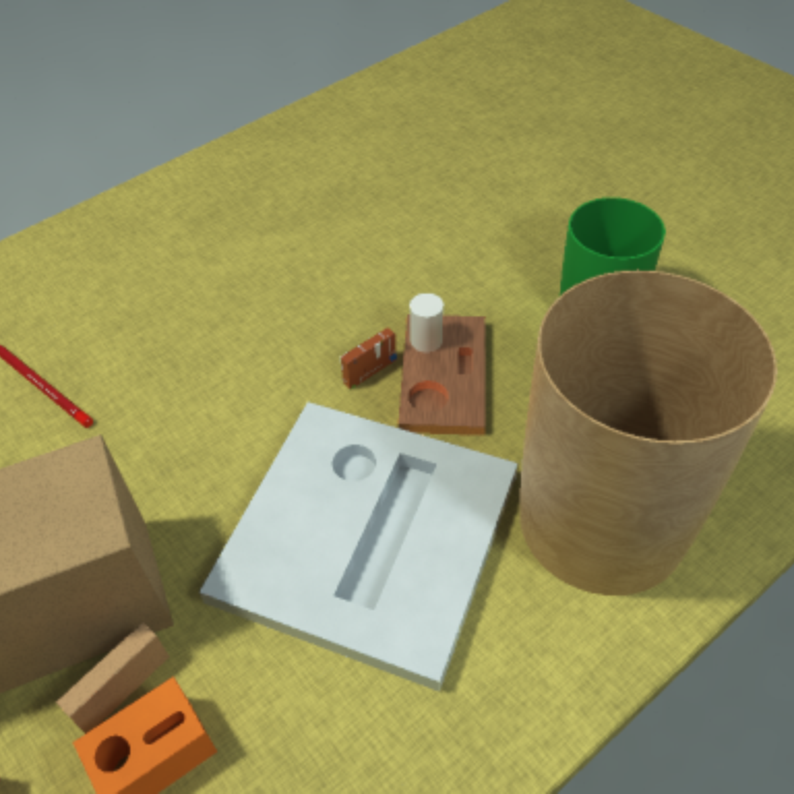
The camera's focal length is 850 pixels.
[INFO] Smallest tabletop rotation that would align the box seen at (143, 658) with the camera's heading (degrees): 43°
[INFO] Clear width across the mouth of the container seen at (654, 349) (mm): 130 mm
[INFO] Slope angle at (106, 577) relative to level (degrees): 90°
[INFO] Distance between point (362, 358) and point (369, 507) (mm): 139 mm
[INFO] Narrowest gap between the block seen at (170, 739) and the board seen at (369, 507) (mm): 64 mm
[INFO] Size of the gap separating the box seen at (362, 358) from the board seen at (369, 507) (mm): 36 mm
